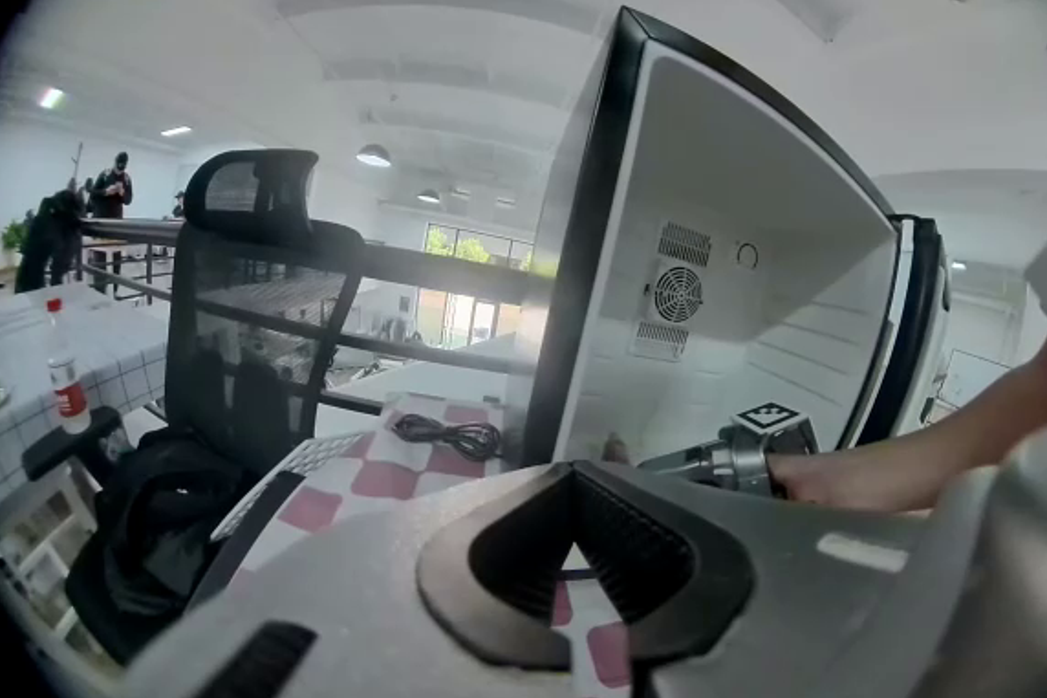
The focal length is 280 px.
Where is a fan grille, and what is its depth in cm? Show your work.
Pixel: (680, 288)
Edges: (678, 268), (678, 323)
Size in pixels = 323 − 268 = 55 px
True size ≈ 8.3 cm
Distance from the camera = focal length × true size / size in pixels = 280 × 8.3 / 55 = 42.3 cm
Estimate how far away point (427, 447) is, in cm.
40.1
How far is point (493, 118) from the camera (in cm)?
323.0
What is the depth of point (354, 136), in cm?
293.1
